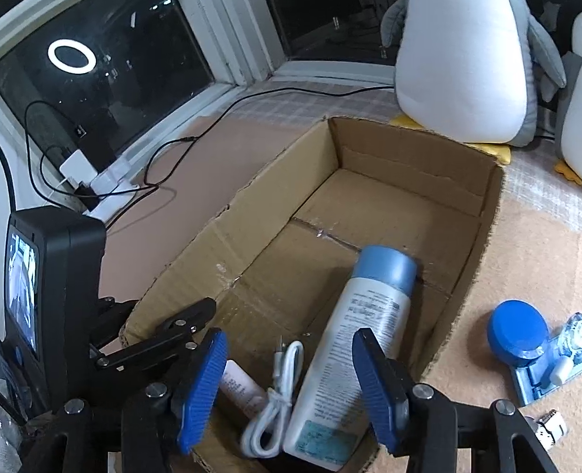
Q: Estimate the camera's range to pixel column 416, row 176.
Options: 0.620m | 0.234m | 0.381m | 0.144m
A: 0.234m
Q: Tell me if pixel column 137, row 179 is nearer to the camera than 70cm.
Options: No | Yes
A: Yes
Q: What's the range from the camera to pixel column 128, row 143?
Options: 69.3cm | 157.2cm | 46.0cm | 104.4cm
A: 46.0cm
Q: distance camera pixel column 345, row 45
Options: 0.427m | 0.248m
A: 0.427m
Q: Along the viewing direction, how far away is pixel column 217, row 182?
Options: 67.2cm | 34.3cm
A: 34.3cm
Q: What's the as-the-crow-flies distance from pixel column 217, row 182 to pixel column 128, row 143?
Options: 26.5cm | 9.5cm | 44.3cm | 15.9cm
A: 26.5cm
